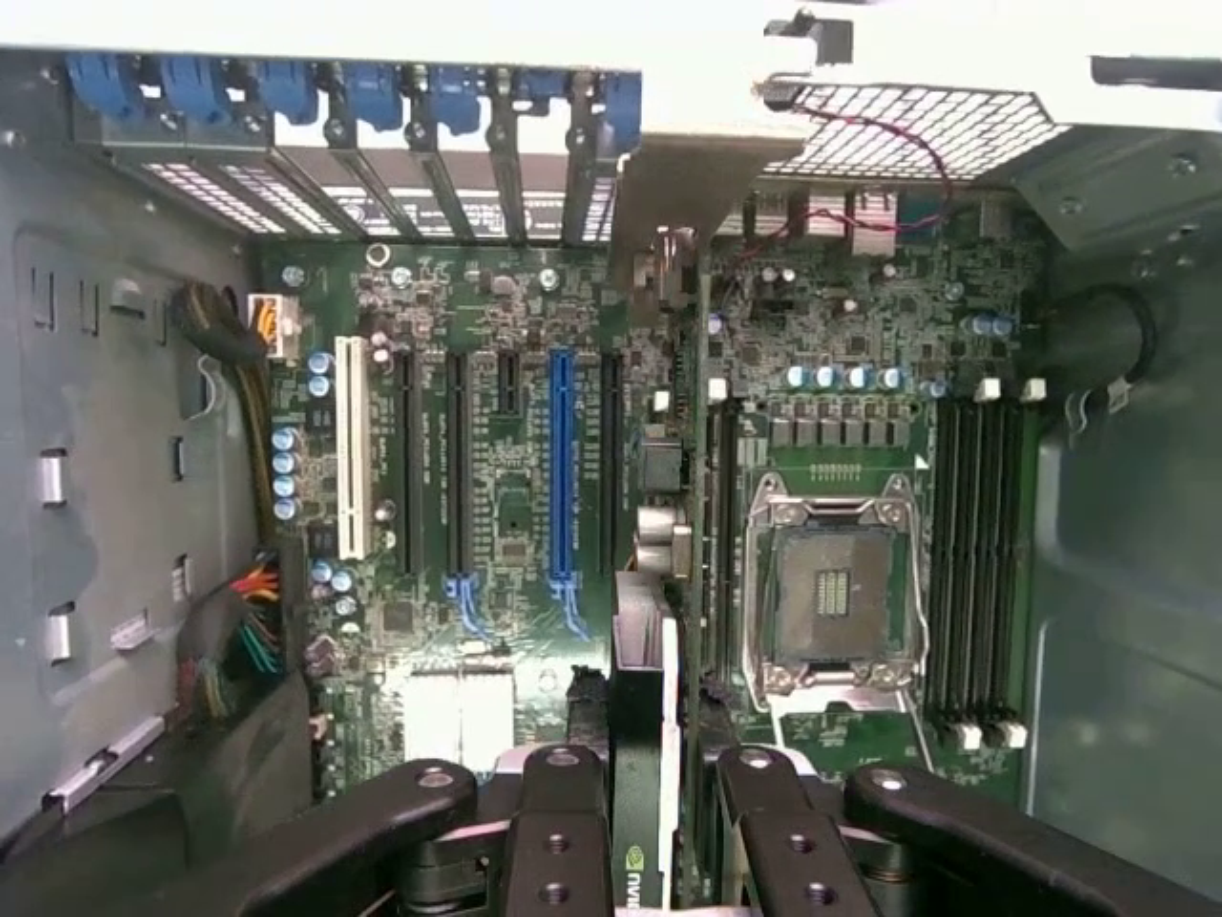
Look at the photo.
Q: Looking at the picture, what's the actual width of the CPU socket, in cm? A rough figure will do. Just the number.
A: 8
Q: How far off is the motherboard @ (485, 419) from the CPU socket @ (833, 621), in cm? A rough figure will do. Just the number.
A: 17
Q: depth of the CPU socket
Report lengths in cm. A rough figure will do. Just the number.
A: 32
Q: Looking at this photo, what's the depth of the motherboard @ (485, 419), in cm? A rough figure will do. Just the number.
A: 30
